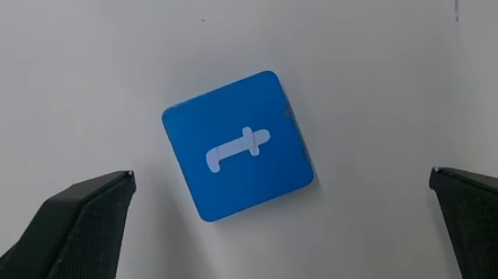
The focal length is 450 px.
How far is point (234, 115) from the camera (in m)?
0.12
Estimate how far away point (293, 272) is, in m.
0.13
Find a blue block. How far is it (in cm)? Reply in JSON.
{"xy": [237, 142], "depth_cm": 11.6}
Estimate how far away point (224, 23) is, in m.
0.14
